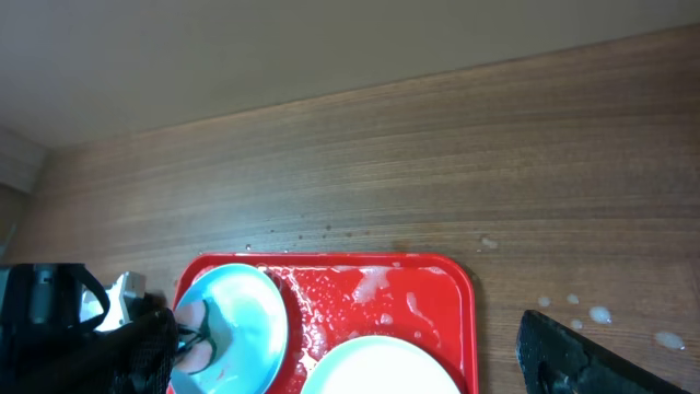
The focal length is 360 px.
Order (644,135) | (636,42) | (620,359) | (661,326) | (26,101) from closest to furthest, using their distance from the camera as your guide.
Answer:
(620,359) < (661,326) < (644,135) < (636,42) < (26,101)

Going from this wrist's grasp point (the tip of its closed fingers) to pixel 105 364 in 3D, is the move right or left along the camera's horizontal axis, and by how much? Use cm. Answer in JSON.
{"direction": "left", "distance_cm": 4.6}

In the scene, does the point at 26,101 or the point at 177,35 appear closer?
the point at 177,35

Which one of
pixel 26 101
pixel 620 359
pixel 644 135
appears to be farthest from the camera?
pixel 26 101

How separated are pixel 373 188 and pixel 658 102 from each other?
348 mm

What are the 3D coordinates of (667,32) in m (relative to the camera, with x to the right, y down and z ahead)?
(0.394, -0.200, 0.433)

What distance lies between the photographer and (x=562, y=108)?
0.441 metres

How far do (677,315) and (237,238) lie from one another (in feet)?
1.688

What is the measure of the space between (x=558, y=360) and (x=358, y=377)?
1.177ft

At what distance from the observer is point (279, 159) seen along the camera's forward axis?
1.851 feet

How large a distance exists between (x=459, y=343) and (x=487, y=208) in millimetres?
157

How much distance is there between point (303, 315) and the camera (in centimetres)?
44.7

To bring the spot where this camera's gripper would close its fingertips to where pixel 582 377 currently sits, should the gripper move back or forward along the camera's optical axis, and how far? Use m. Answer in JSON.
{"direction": "back", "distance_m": 0.025}

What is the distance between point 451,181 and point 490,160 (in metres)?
0.055

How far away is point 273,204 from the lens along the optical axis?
53.4cm

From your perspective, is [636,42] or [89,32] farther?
[89,32]

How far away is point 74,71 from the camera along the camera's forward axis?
559 millimetres

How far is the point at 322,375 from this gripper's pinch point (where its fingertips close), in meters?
0.352

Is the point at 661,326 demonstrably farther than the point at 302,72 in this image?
No

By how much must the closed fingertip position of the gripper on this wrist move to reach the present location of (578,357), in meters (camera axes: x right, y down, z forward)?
(0.047, -0.002, -0.024)

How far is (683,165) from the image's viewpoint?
14.66 inches

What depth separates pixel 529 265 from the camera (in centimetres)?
38.4

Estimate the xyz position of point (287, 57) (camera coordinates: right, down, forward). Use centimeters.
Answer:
(-8.5, -19.8, 50.7)

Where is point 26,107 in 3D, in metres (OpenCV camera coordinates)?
(-0.599, -0.164, 0.659)

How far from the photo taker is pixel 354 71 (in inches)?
20.81

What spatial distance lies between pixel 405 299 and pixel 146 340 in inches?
14.22

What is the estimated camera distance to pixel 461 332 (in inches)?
14.92
